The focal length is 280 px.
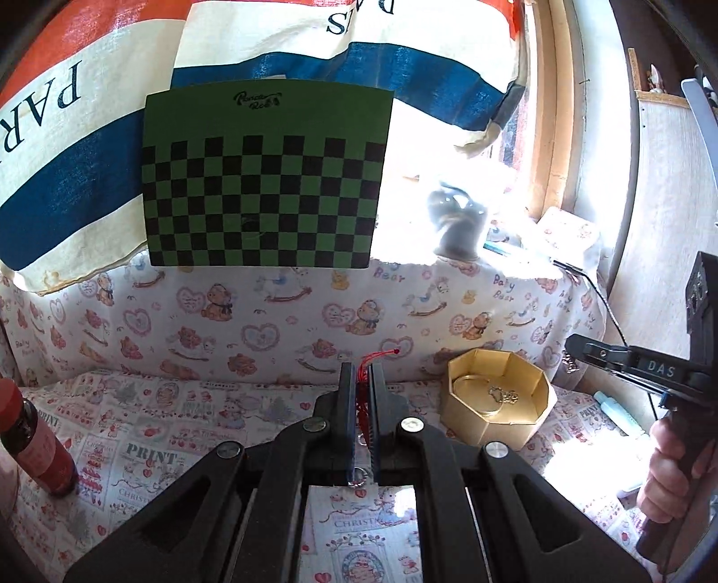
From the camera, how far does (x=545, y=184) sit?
37.7 centimetres

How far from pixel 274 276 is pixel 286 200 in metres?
0.068

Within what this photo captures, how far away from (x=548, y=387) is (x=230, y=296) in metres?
0.325

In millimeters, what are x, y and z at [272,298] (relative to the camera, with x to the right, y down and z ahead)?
(-71, -1, 223)

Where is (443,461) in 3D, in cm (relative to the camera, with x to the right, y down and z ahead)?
(2.3, 4.3, 6.2)

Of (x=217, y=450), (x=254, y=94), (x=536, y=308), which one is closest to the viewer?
(x=217, y=450)

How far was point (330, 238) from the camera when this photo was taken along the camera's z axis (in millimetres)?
186

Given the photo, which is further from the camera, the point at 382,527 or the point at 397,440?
the point at 382,527

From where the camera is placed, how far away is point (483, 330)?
28.8 centimetres

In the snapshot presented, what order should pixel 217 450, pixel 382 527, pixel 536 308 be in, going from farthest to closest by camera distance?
pixel 536 308
pixel 382 527
pixel 217 450

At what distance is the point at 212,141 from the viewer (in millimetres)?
136

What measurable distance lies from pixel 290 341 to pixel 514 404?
254 millimetres

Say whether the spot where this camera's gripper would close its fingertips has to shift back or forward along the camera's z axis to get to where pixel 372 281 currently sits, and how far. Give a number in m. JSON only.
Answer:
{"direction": "forward", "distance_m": 0.102}

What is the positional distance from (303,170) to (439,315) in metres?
0.185

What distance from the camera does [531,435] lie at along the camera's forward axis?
19.7cm

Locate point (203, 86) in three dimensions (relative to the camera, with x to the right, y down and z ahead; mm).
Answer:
(-97, -134, 114)

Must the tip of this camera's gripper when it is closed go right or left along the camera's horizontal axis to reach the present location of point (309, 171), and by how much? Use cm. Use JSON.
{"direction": "left", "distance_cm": 3.0}

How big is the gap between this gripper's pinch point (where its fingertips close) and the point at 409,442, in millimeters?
62

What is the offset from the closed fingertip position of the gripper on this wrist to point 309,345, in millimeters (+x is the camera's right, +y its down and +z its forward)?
(-45, 9, 124)

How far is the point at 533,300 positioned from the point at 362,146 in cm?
24.7

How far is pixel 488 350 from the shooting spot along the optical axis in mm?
296

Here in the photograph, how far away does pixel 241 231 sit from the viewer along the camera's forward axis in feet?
0.562

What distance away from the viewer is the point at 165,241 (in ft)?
0.529

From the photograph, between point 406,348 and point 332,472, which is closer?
point 332,472

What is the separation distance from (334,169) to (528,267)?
0.246 metres

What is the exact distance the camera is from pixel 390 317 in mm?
253

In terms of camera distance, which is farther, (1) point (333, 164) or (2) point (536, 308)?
(2) point (536, 308)
